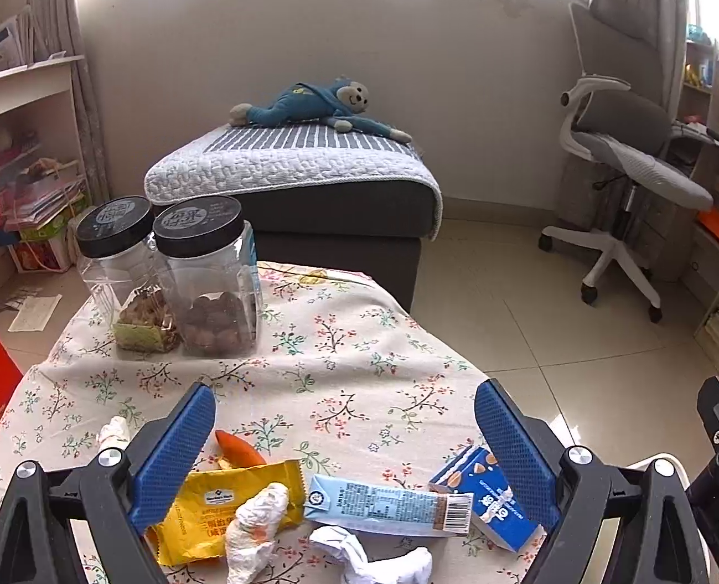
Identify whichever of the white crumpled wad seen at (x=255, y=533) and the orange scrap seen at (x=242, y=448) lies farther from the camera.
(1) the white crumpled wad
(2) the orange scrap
2
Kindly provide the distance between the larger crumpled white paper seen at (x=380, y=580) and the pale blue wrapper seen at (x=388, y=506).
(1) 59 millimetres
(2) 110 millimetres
1
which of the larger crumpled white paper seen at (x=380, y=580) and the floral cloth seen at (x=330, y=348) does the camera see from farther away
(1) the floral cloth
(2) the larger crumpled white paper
1
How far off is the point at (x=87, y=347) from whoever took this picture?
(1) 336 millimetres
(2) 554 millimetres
1
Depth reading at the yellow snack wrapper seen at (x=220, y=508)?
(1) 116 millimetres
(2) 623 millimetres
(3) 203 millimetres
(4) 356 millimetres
3
